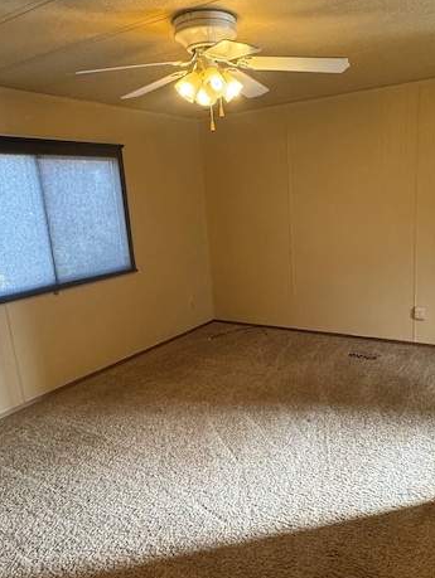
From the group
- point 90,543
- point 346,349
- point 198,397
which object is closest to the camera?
point 90,543

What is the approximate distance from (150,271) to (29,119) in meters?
1.63

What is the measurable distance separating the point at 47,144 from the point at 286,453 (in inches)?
109

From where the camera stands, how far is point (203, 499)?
2187mm

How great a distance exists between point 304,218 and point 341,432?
2.29 meters

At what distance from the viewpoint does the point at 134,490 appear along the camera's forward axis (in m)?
2.32

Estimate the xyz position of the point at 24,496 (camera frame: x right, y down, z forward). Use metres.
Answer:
(-0.99, 1.09, 2.37)

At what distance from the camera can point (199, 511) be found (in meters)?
2.10

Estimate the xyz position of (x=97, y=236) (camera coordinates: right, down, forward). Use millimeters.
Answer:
(-993, -446, 3849)

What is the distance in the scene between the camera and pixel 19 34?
225cm

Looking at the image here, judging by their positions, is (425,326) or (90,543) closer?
(90,543)

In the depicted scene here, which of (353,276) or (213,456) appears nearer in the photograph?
(213,456)

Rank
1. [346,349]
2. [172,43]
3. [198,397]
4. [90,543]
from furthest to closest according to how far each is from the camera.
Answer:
[346,349] > [198,397] > [172,43] > [90,543]

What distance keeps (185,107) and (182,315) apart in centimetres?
206

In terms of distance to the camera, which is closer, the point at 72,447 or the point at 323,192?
the point at 72,447

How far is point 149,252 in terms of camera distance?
4326 mm

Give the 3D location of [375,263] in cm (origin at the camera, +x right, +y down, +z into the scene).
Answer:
(148, -23, 396)

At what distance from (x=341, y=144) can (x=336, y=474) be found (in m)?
2.88

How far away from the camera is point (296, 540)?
185cm

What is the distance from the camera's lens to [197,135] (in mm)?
4735

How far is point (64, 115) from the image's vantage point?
356cm

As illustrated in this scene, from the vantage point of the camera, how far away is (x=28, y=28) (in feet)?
7.15

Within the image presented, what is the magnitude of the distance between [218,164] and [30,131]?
192 centimetres
